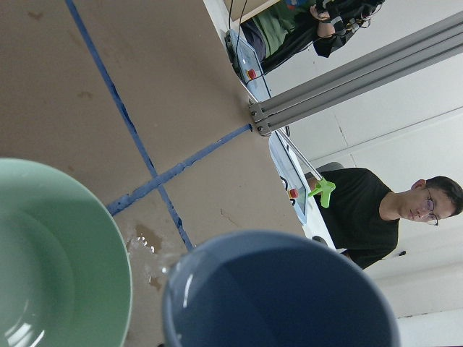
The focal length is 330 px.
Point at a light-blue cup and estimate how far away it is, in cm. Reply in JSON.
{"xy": [234, 309], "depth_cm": 17.9}
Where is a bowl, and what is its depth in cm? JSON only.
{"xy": [66, 280], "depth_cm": 20.0}
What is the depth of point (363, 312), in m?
0.163
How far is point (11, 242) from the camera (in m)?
0.184
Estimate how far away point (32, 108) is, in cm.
23.3
